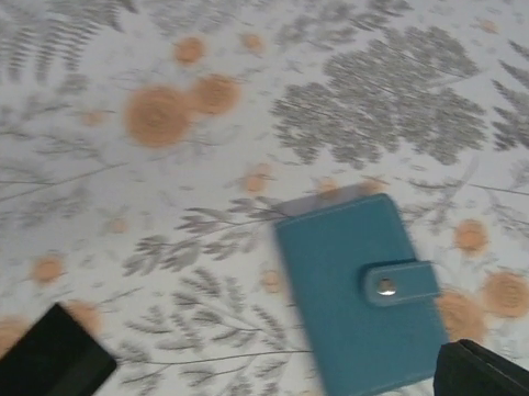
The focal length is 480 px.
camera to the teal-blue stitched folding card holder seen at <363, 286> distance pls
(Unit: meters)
0.265 meters
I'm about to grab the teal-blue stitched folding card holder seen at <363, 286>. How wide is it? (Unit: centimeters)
7.8 centimeters
